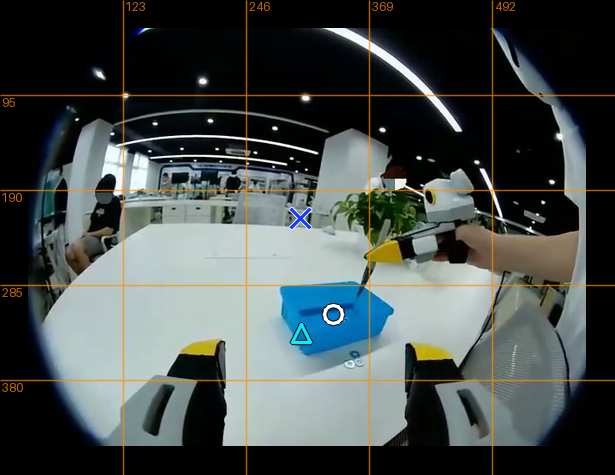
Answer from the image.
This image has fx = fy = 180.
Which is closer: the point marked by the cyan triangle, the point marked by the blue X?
The point marked by the cyan triangle
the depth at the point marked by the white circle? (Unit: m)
0.341 m
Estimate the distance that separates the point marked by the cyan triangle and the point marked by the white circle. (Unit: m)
0.128 m
